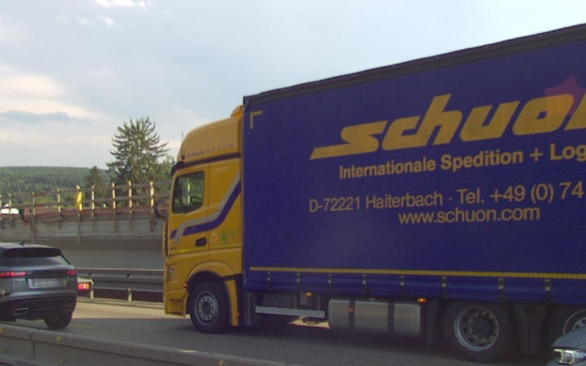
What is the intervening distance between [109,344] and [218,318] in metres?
1.95

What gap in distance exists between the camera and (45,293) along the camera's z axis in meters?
10.2

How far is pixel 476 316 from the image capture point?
835cm

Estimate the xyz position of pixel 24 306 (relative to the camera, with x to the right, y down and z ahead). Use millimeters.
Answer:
(-4383, 1937, 9795)

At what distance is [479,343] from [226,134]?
5.39 meters

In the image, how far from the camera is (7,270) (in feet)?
33.2

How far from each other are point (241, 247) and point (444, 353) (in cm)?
380

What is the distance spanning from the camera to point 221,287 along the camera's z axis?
432 inches

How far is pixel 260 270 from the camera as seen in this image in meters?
10.3

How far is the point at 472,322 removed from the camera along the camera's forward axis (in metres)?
8.41

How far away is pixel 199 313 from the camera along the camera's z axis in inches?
440

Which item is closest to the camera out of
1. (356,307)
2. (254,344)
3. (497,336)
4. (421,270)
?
(497,336)

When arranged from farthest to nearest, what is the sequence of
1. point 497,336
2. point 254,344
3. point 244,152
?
point 244,152, point 254,344, point 497,336

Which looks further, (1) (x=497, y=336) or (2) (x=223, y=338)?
(2) (x=223, y=338)

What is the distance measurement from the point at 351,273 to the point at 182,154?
14.0ft

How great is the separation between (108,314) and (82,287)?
4.43 metres

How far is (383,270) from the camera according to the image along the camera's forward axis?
894 centimetres

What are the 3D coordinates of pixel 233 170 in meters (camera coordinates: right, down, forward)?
(-1.04, -0.20, 10.89)

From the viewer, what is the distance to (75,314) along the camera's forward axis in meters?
10.8

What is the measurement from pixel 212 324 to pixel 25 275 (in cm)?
330

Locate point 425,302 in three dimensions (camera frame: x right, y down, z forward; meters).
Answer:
(1.80, 1.58, 8.60)

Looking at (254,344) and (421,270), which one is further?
(254,344)
